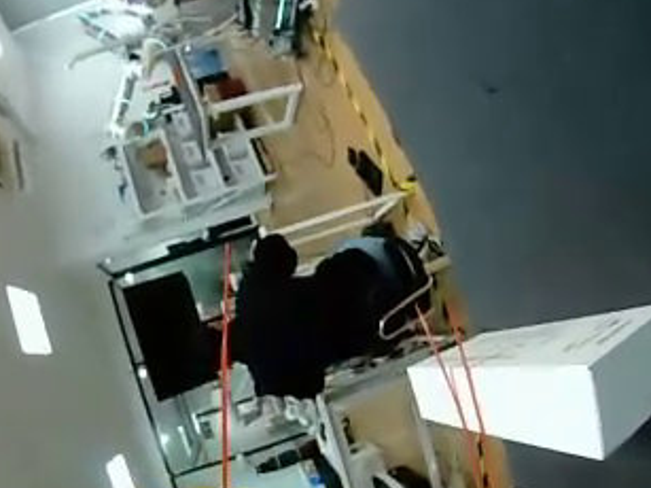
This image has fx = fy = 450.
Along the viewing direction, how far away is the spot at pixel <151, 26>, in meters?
2.445 m from the camera.
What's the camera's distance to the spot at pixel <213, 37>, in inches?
Depth: 139.1 in.
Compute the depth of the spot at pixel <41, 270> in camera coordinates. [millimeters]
The spot at pixel <41, 270> sits about 3817 mm away.
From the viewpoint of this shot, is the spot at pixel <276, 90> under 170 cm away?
no
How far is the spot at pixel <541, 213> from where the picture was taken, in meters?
Somewhere near 0.373 m.
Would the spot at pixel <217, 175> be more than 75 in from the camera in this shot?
yes
